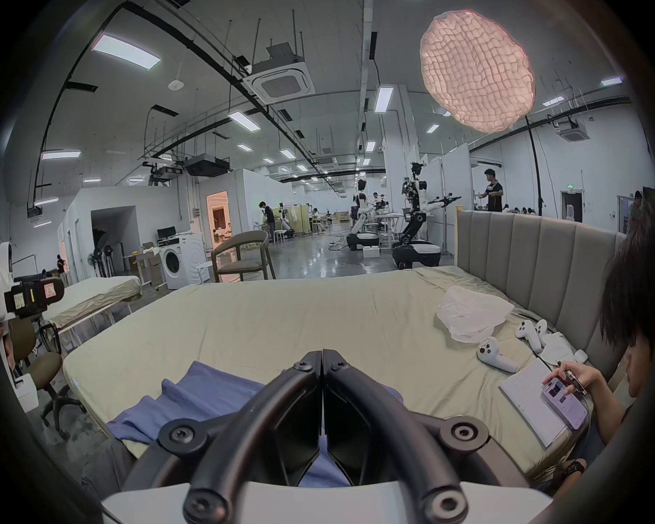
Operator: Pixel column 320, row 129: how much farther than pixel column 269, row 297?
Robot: 6.70 m
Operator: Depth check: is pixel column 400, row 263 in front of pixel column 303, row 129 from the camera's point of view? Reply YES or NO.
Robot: YES
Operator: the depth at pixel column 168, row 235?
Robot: 6.05 m
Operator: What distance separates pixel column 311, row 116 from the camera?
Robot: 6.61 m
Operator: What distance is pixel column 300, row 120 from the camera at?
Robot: 6.81 m
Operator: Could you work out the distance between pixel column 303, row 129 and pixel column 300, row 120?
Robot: 0.70 m
